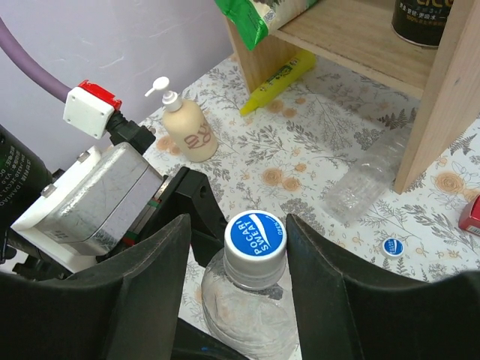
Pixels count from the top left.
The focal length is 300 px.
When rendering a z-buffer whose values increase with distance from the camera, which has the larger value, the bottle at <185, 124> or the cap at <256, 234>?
the bottle
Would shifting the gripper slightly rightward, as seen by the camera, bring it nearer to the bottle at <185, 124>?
no
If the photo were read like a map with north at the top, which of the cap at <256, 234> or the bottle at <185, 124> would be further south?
the cap
